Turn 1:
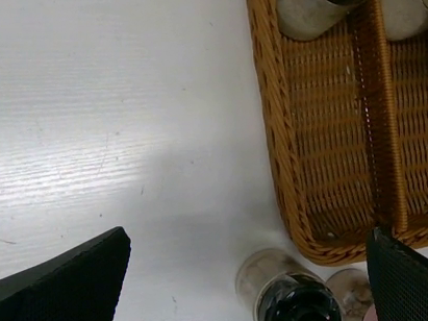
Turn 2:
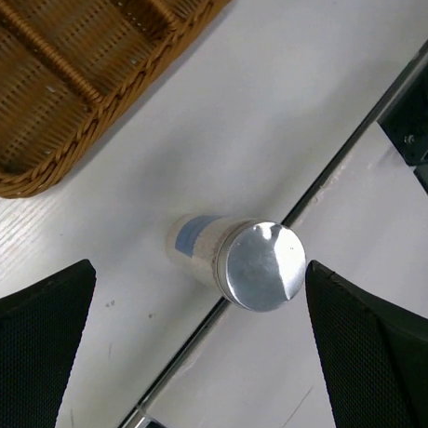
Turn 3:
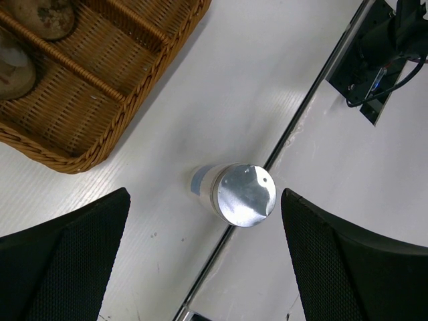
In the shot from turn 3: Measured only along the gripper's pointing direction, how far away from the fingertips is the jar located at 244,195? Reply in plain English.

44mm more.

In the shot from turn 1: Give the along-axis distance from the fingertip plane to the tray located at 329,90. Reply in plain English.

241mm.

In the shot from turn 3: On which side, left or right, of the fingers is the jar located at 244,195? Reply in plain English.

Right for the jar located at 244,195.

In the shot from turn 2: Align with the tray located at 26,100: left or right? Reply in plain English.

The tray located at 26,100? left.

